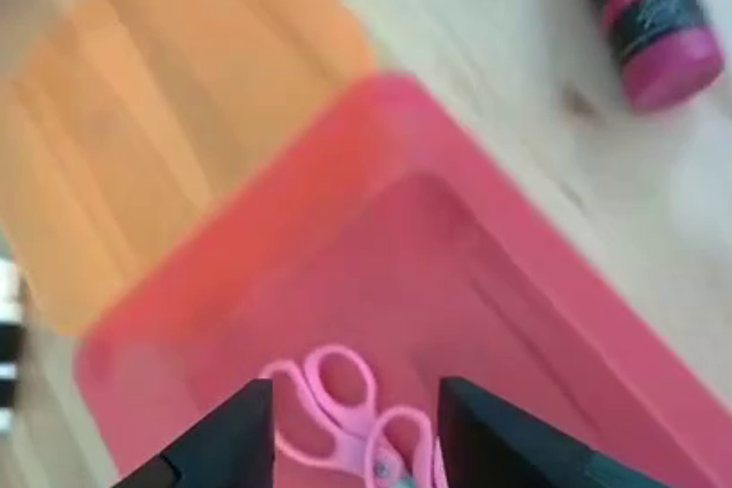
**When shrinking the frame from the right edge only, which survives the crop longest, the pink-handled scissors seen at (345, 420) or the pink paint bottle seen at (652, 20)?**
the pink-handled scissors

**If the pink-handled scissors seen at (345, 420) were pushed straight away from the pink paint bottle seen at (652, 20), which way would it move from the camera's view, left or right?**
left

